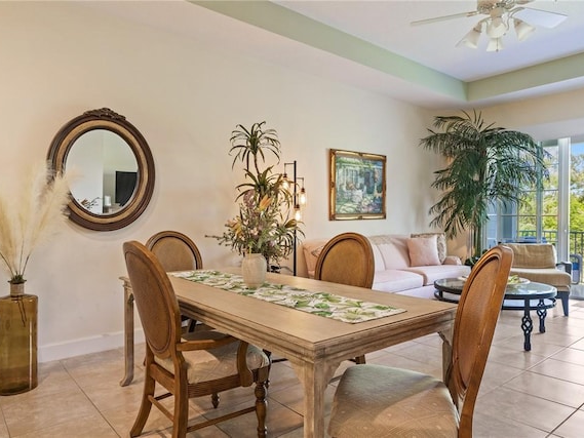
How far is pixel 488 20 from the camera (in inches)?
125

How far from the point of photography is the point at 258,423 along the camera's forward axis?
6.75 feet

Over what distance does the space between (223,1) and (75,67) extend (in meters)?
1.32

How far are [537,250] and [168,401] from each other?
4.80m

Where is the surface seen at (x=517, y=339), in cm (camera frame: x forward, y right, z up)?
(380, 209, -111)

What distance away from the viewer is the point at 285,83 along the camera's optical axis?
4648mm

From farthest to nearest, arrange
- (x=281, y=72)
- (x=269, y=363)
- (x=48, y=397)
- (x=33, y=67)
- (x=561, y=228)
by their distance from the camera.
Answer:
(x=561, y=228), (x=281, y=72), (x=33, y=67), (x=48, y=397), (x=269, y=363)

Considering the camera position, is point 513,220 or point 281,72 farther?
point 513,220

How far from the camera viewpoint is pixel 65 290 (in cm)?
321

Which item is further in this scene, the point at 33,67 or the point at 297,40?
the point at 297,40

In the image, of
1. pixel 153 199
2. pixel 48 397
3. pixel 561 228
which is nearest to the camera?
pixel 48 397

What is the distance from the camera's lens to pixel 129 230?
3538 mm

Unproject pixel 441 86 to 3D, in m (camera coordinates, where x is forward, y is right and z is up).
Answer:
(5.56, 2.04, 1.80)

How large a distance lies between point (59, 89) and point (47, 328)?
1.89 meters

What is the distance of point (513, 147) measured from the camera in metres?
5.58

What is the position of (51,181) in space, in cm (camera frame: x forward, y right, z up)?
(311, -188, 30)

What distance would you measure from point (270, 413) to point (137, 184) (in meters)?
2.26

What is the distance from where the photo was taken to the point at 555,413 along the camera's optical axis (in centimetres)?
236

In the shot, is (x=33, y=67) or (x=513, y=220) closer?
(x=33, y=67)

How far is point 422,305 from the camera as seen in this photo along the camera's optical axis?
1831 mm

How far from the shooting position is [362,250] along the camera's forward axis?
8.12ft

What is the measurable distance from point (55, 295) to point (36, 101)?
60.2 inches

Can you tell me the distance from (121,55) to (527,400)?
13.0ft
